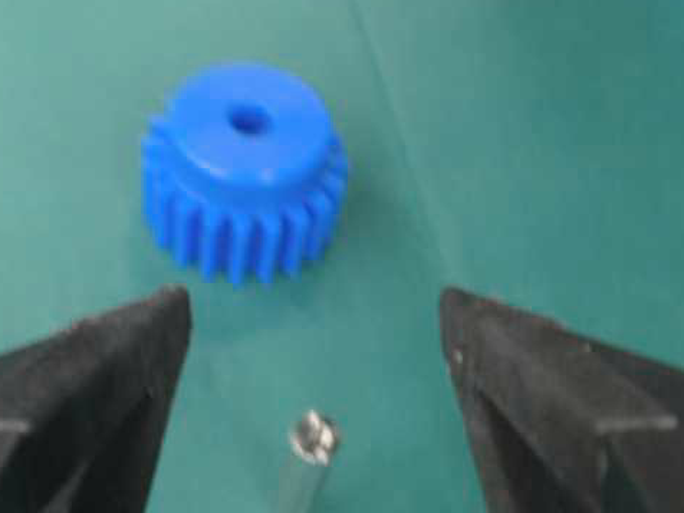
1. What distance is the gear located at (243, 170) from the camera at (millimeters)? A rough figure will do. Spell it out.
two hundred sixty-nine millimetres
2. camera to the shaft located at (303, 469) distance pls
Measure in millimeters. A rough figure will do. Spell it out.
two hundred twenty-four millimetres
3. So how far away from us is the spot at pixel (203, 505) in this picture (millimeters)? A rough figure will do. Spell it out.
two hundred fifty-two millimetres
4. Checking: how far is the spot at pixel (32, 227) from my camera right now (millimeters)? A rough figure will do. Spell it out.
two hundred ninety-nine millimetres
